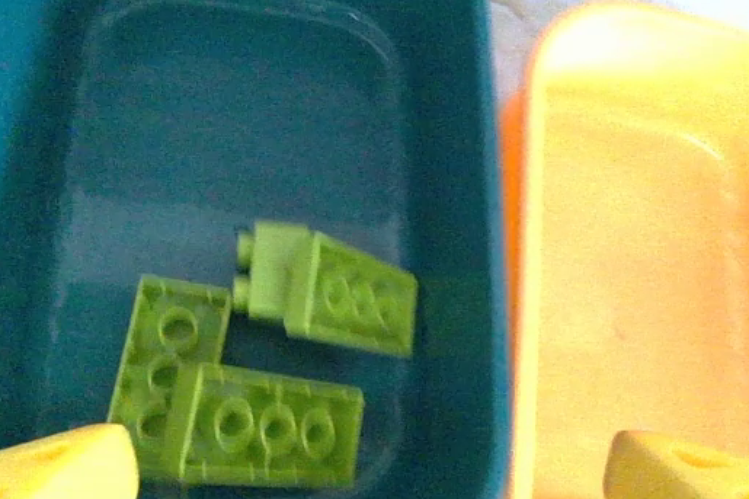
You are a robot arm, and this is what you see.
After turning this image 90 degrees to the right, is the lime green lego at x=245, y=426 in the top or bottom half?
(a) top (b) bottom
a
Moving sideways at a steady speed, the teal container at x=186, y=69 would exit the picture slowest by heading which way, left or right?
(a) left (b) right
b
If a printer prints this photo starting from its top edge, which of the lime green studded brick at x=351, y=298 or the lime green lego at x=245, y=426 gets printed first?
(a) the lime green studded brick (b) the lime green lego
a
